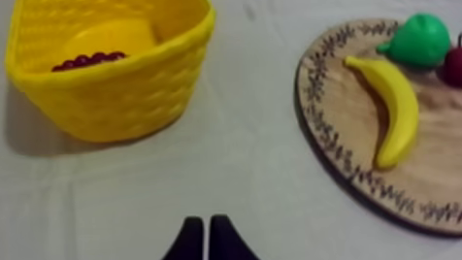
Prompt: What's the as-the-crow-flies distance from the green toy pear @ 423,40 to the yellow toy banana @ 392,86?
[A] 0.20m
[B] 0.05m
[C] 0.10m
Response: C

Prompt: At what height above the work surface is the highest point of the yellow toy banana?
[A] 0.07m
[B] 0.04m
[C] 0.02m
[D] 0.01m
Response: B

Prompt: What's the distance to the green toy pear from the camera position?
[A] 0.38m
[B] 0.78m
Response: A

